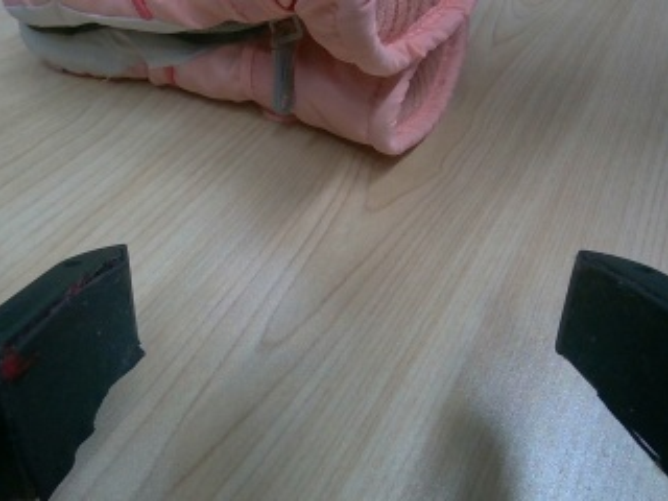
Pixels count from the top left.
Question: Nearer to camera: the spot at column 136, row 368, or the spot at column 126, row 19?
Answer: spot at column 136, row 368

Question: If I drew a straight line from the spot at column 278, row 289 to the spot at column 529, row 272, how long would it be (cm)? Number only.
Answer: 7.6

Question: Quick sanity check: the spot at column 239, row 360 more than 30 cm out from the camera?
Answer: no

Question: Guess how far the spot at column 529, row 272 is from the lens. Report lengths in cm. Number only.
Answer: 14.2

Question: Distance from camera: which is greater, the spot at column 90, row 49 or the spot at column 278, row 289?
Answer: spot at column 90, row 49

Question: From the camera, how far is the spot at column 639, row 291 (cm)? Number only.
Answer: 7.5

